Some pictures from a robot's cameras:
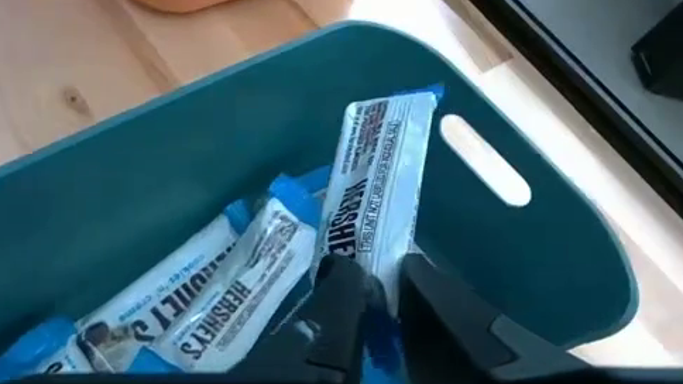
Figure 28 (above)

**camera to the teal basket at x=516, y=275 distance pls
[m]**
Its depth is about 0.184 metres.

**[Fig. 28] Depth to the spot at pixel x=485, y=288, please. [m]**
Maybe 0.198 metres.

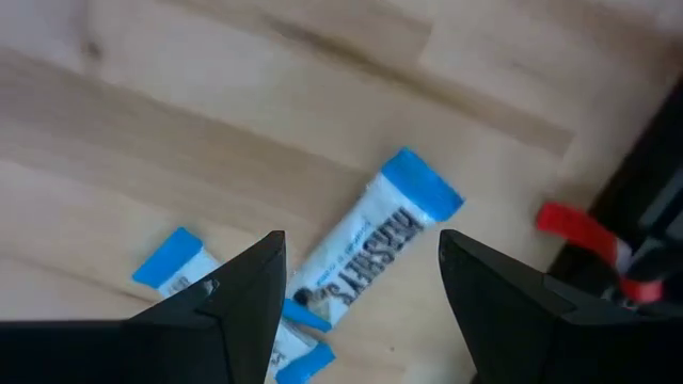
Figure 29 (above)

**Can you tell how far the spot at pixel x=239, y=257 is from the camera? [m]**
It's 0.083 metres away.

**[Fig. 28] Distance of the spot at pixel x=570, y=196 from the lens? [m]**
Looks like 0.165 metres.

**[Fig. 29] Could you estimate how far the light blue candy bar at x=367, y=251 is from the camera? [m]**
0.142 metres, roughly.

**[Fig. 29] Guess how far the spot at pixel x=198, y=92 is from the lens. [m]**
Roughly 0.129 metres.

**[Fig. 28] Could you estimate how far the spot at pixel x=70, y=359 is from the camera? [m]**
Looks like 0.148 metres.

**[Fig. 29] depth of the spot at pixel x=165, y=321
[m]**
About 0.055 metres.

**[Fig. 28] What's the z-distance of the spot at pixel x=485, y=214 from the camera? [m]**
I'd estimate 0.192 metres.

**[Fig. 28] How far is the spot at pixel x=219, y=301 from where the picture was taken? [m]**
About 0.168 metres from the camera.

